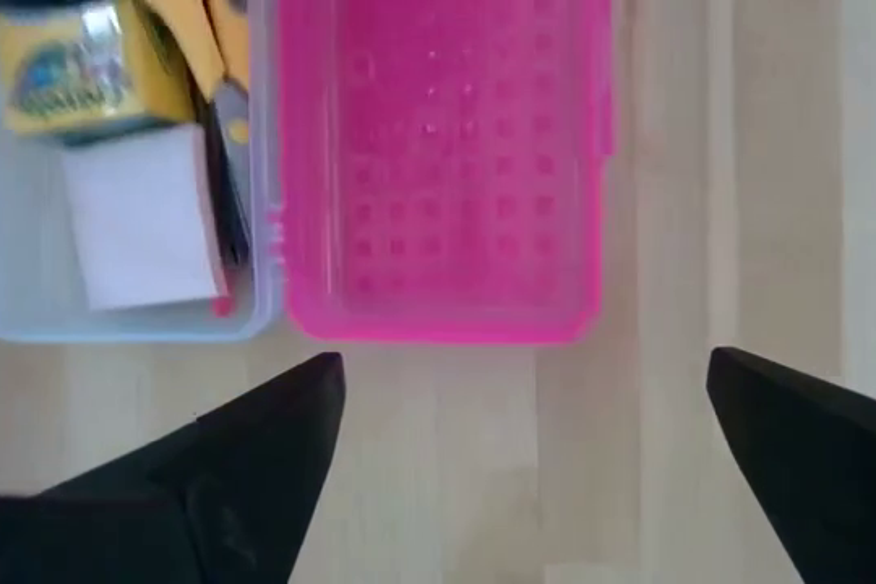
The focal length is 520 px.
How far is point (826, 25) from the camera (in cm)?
23.5
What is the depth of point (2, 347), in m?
0.26
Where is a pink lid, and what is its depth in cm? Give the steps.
Location: (437, 180)
Edges: (281, 171), (602, 171)
Span in the image = 602 - 281 = 321 px
Actual span ≈ 13.4 cm
Depth = focal length × actual span / span in the image = 520 × 13.4 / 321 = 21.7 cm
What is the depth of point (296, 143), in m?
0.23
